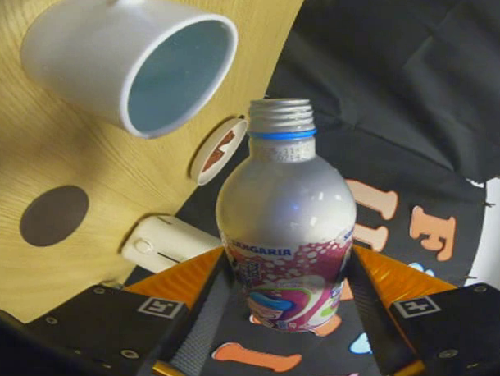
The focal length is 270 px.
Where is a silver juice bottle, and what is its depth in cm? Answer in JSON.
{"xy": [285, 198], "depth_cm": 10.2}
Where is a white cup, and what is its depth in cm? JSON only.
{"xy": [129, 52], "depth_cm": 7.5}
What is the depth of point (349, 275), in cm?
13.2
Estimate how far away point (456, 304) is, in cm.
6.7
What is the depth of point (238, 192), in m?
0.109
